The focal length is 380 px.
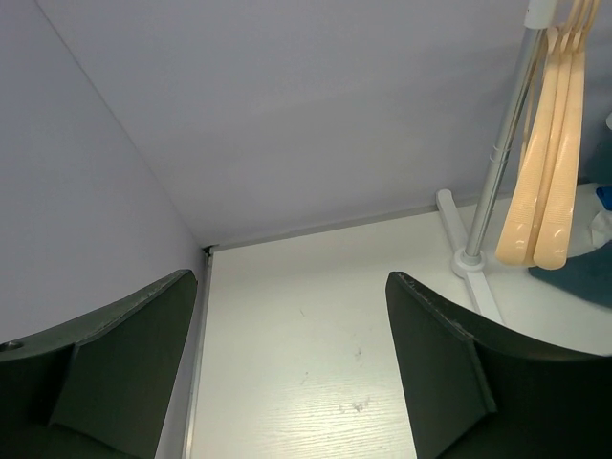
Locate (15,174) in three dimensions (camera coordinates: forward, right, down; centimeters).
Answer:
(40.1, -31.1, -6.6)

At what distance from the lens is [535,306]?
62.1 centimetres

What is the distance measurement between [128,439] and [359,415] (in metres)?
0.540

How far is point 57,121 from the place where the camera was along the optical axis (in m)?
0.480

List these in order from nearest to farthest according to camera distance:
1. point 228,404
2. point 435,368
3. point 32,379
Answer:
1. point 32,379
2. point 435,368
3. point 228,404

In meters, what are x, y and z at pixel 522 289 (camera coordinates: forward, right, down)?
(0.645, 0.384, 0.094)

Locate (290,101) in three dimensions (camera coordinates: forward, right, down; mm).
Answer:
(624, -20, -223)

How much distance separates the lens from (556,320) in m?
0.598

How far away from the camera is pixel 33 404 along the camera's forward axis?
0.062 m

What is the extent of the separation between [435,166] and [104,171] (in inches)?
23.55

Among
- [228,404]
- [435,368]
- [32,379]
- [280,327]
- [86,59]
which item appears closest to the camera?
[32,379]

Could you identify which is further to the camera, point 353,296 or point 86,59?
point 353,296

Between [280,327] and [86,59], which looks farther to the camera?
[280,327]

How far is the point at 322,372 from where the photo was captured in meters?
0.626

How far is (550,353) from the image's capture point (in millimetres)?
68

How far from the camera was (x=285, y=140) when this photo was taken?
0.681 meters

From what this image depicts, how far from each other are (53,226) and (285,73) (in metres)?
0.393

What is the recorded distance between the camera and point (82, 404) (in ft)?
0.248

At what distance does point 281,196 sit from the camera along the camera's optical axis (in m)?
0.782

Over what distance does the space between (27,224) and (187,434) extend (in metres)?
0.415

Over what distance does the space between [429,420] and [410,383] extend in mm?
18

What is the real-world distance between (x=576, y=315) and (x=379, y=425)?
36.5 centimetres
